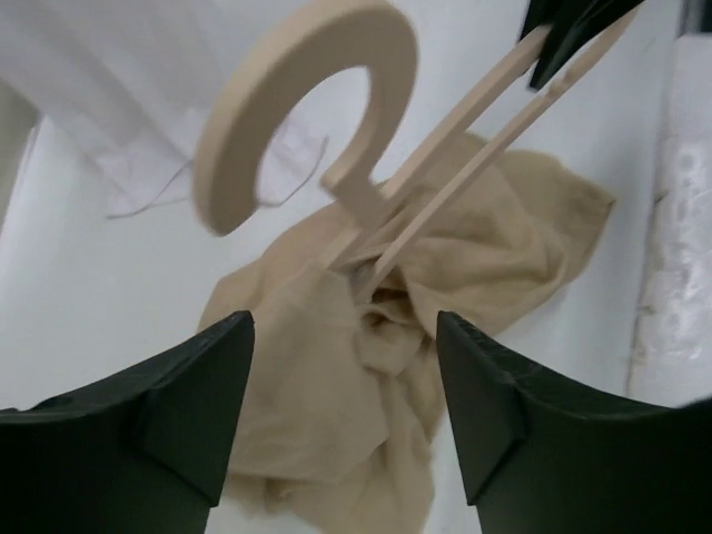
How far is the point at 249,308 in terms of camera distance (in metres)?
0.377

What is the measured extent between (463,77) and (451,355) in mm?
372

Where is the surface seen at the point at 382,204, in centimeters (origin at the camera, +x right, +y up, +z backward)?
(1.1, 3.2, -20.3)

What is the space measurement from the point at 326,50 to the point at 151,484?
10.7 centimetres

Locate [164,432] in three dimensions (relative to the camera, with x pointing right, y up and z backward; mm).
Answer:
(-38, -31, -85)

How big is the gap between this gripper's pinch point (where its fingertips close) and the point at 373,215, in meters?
0.074

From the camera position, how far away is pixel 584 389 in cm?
7.8

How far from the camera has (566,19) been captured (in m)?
0.194

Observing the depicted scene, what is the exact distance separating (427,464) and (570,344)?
156 millimetres

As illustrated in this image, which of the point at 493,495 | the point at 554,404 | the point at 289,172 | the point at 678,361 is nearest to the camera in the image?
the point at 554,404

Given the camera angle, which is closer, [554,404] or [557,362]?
[554,404]

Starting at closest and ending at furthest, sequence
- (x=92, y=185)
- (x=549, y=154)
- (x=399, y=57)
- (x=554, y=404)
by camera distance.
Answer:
(x=554, y=404)
(x=399, y=57)
(x=549, y=154)
(x=92, y=185)

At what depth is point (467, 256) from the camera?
349 millimetres

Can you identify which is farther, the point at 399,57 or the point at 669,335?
the point at 669,335

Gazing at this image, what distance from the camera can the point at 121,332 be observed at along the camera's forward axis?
0.472m

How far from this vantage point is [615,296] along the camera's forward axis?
358 millimetres

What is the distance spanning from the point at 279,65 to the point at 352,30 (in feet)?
0.075

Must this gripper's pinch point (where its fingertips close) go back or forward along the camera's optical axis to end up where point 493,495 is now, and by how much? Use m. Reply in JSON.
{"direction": "back", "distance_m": 0.060}

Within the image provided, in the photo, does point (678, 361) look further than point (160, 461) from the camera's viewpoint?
Yes

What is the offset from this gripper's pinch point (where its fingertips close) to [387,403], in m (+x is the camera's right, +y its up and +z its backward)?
(0.030, -0.092, -0.213)

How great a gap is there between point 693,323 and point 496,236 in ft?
0.556

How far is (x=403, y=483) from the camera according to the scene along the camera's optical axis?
35.8 centimetres

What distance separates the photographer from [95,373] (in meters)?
0.471

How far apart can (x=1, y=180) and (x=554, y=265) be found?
0.659 m

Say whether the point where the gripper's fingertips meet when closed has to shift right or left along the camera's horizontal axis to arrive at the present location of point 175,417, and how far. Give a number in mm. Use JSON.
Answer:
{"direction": "left", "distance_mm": 32}

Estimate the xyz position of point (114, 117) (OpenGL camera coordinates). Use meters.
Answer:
(-0.263, 0.167, -0.462)

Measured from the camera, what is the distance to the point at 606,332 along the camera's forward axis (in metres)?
0.355
